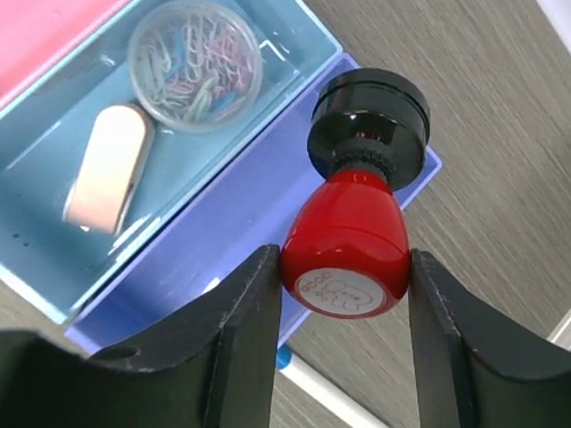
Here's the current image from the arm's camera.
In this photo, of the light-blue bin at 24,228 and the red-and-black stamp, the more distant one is the light-blue bin.
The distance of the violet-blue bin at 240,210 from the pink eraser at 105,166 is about 7.9cm.
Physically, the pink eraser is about 6.2cm in length.
